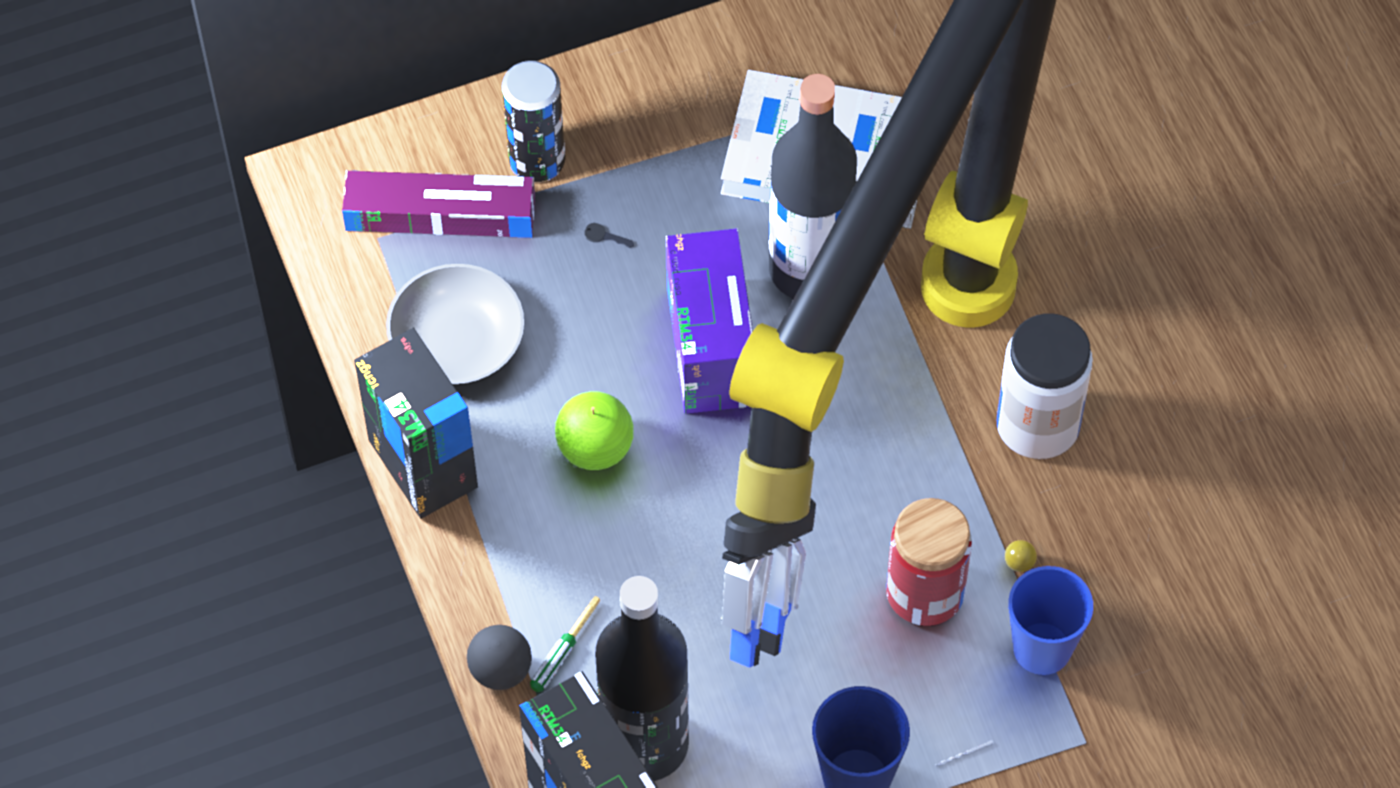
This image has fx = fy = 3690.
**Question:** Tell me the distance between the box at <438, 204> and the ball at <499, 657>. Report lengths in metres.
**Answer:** About 0.5 metres

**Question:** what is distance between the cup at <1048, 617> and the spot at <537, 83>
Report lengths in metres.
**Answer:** About 0.7 metres

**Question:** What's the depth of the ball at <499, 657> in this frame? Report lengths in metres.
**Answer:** About 3.2 metres

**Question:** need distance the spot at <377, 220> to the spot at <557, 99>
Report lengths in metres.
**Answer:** About 0.2 metres

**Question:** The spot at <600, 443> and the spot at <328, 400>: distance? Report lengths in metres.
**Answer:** About 0.8 metres

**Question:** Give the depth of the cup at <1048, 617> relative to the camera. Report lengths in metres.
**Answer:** About 3.2 metres

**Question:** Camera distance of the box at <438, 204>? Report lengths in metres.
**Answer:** About 3.4 metres

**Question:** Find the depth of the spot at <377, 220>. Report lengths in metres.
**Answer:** About 3.4 metres

